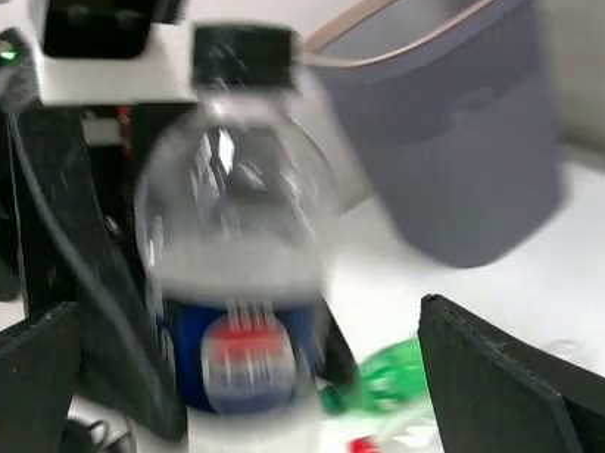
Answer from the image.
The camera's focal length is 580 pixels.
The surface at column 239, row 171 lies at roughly 17 centimetres from the camera.
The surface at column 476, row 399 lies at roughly 11 centimetres from the camera.
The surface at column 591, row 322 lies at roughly 60 centimetres from the camera.
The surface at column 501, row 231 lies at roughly 70 centimetres from the camera.
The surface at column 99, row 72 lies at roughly 23 centimetres from the camera.
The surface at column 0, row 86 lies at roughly 25 centimetres from the camera.
